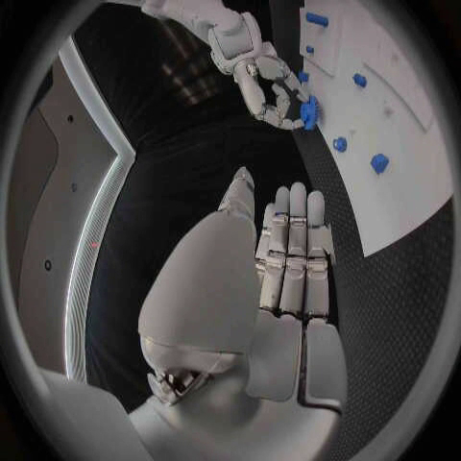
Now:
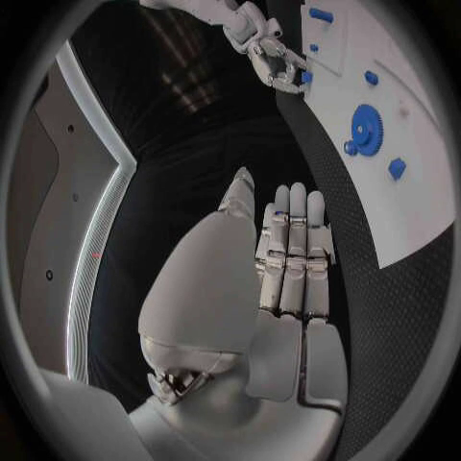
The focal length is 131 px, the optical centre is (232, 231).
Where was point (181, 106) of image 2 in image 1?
[181, 97]
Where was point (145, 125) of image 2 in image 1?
[145, 116]
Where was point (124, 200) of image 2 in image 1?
[123, 190]
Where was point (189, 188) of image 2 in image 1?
[188, 179]
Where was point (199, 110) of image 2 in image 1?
[199, 103]
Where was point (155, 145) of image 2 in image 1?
[154, 136]
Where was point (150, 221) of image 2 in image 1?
[149, 211]
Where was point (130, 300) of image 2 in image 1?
[128, 288]
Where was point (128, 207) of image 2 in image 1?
[127, 198]
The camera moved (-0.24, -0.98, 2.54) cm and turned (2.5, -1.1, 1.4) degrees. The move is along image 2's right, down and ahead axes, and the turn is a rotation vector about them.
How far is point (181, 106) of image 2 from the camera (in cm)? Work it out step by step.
Same point in image 1: (181, 97)
Lens distortion: too large to triangulate
Depth ≈ 108.7 cm
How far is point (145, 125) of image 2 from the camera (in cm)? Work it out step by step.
Same point in image 1: (145, 116)
Lens distortion: too large to triangulate
Depth ≈ 114.3 cm
